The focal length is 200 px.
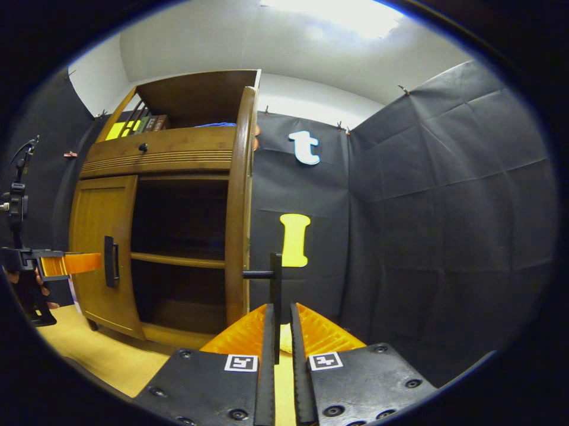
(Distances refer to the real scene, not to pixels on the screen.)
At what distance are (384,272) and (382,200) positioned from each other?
41.1 cm

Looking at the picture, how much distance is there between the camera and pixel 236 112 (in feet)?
2.718

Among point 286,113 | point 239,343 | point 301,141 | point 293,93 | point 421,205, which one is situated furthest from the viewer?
point 293,93

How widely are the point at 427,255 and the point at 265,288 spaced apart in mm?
776

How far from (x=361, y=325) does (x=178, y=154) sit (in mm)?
1192

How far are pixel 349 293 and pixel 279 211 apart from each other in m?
0.687

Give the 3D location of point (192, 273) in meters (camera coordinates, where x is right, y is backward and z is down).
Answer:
(-0.378, -0.685, 0.282)

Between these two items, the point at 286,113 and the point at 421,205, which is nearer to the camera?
the point at 421,205

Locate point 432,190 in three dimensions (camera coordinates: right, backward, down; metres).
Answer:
(0.616, -0.606, -0.109)

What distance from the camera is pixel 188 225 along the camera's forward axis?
722mm

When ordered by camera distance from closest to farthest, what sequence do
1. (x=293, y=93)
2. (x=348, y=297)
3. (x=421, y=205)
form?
(x=421, y=205)
(x=348, y=297)
(x=293, y=93)

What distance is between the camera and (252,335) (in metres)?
0.086

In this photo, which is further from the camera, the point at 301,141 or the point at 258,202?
the point at 301,141

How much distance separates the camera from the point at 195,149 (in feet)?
1.349

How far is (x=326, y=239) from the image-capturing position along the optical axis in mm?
1066

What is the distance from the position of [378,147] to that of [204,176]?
0.970 m

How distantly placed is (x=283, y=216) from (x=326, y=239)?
299 mm

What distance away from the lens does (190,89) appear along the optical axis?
0.616 metres

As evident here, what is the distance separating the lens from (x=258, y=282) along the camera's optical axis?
34.96 inches

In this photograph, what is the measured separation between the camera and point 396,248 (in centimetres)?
75.8

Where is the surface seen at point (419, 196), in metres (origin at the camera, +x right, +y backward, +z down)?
(0.590, -0.672, -0.087)

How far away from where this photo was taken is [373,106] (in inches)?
80.12

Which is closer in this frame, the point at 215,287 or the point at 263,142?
the point at 215,287
